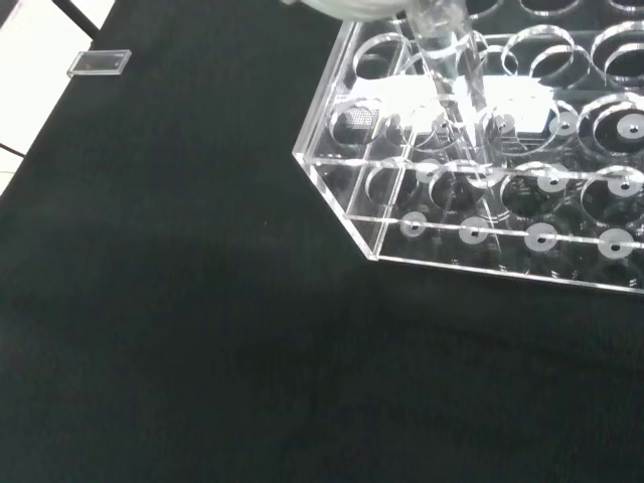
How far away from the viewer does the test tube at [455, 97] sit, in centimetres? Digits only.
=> 19.6
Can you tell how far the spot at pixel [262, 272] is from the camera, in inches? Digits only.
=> 10.5
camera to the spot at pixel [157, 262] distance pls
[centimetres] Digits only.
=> 29.1
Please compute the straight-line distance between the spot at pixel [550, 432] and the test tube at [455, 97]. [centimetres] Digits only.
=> 11.0
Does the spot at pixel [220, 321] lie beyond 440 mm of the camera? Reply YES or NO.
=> NO
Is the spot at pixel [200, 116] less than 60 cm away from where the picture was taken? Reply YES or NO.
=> YES
